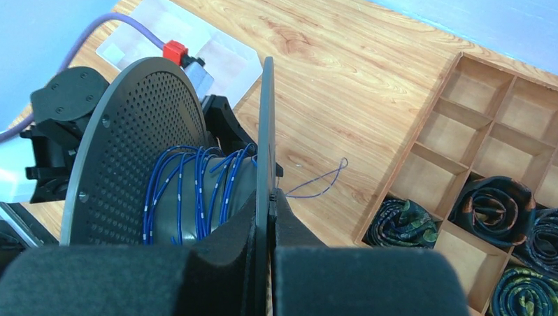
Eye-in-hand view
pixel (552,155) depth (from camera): 15.9 in.
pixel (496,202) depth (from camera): 15.7 in.
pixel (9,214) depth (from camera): 22.8 in.
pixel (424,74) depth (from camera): 20.5 in.
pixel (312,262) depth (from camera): 1.3 in.
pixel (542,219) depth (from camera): 15.0 in.
